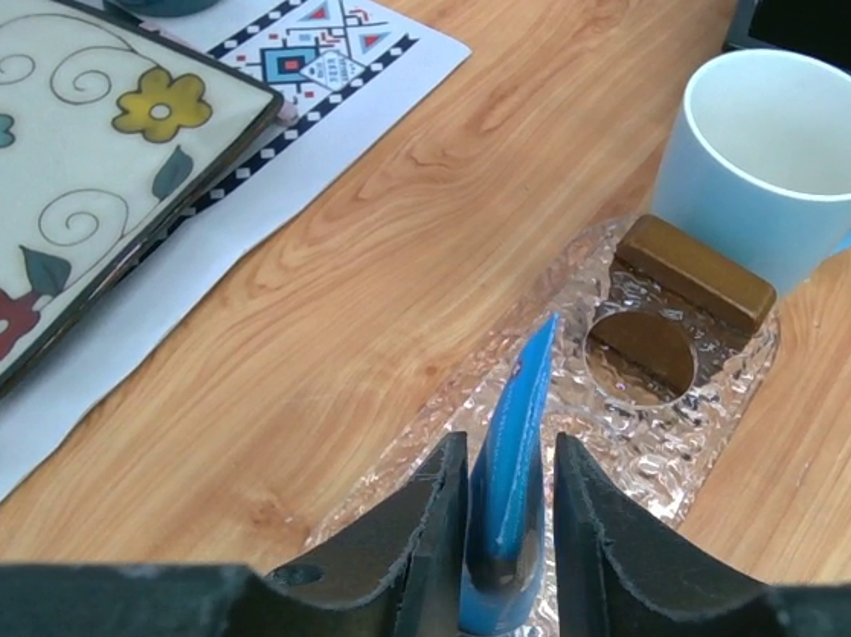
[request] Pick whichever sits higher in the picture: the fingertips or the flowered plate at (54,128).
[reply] The flowered plate at (54,128).
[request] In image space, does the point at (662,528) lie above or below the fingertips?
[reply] Below.
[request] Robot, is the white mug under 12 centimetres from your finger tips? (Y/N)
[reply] N.
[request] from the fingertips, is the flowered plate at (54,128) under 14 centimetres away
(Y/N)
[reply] N.
